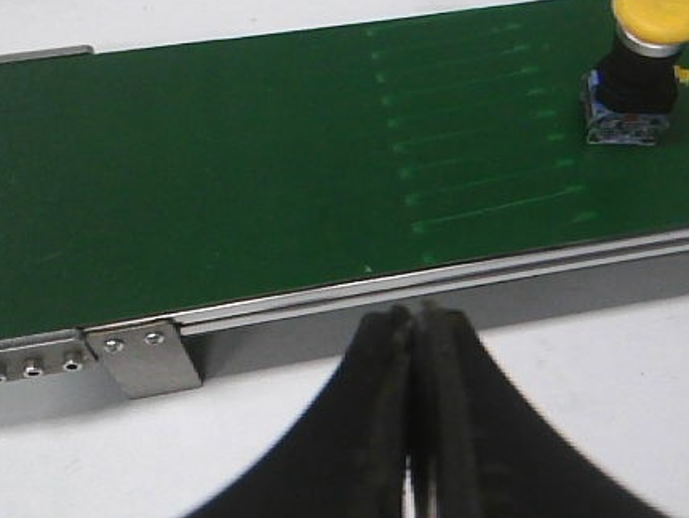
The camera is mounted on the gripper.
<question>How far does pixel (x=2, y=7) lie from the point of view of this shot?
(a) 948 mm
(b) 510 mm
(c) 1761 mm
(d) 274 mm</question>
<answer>b</answer>
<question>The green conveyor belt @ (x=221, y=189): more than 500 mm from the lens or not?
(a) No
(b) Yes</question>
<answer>a</answer>
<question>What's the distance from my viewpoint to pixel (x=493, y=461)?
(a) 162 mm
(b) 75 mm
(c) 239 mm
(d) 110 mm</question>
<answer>b</answer>
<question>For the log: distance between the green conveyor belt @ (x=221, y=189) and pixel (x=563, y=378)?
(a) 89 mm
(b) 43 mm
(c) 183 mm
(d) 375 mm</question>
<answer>c</answer>
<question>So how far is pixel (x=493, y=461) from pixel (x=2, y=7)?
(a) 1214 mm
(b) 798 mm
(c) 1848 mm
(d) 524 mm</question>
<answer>d</answer>
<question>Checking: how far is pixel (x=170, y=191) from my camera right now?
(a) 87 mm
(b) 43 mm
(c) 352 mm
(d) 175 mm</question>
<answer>c</answer>
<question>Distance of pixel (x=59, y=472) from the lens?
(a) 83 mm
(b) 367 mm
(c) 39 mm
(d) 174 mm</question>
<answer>b</answer>
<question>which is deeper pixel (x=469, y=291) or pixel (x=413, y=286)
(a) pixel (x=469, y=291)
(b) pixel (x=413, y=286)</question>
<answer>a</answer>
